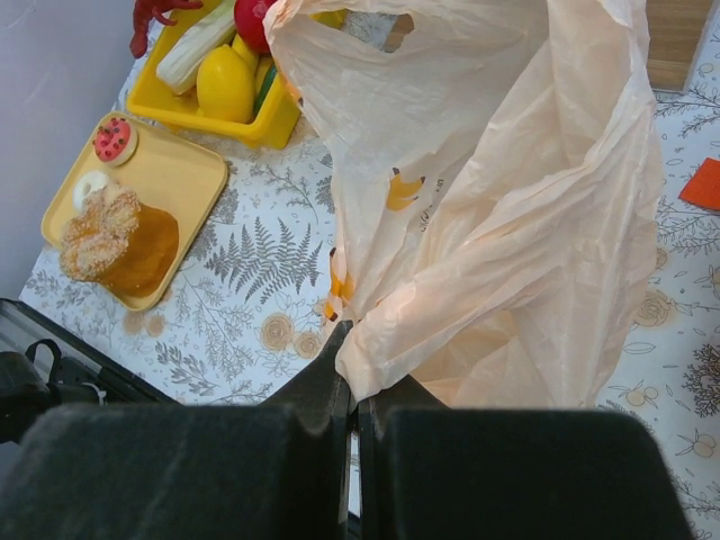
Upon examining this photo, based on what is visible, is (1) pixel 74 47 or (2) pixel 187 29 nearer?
(2) pixel 187 29

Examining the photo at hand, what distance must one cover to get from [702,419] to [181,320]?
0.49 m

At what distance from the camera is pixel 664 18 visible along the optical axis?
36.8 cm

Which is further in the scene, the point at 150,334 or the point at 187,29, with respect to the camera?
the point at 187,29

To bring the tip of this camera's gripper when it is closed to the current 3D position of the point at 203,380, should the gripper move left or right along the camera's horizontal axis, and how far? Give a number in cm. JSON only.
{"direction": "left", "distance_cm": 16.9}

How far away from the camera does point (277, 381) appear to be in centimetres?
43.8

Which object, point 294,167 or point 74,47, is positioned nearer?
point 294,167

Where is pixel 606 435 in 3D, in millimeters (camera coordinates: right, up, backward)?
(19, -12, -33)

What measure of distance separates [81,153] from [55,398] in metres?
0.39

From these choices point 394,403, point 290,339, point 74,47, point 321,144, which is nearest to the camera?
point 394,403

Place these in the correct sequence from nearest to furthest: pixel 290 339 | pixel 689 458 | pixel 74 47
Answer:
pixel 689 458 → pixel 290 339 → pixel 74 47

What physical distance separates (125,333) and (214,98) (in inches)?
11.95

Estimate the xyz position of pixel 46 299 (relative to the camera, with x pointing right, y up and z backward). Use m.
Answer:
(-0.452, -0.036, -0.630)

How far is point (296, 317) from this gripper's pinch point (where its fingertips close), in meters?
0.31

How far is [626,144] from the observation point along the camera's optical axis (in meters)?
0.14

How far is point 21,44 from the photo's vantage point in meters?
0.61

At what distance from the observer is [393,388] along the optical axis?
0.296 feet

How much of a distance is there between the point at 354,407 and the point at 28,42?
2.609 feet

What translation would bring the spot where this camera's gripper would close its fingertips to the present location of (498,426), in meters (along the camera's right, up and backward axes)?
(0.012, 0.007, 0.116)

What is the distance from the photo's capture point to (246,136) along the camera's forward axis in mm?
468

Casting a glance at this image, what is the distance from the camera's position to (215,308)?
1.628 feet

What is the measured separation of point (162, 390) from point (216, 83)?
13.68 inches

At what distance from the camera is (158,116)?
0.53 m

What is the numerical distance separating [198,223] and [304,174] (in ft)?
0.48

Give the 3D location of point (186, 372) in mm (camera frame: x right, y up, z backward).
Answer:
(-193, -109, -489)

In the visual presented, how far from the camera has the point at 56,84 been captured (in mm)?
659

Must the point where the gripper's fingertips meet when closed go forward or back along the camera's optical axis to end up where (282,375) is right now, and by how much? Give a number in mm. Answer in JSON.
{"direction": "forward", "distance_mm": 289}
